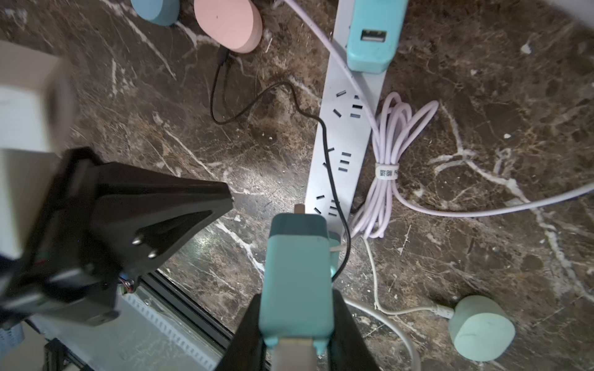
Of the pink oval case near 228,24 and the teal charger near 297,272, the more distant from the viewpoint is the pink oval case.
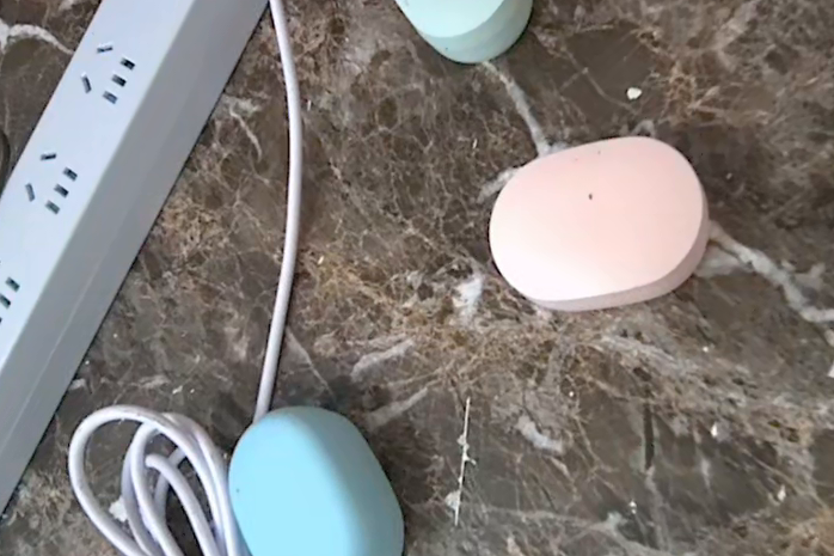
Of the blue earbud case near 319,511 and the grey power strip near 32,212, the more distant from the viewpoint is the grey power strip.
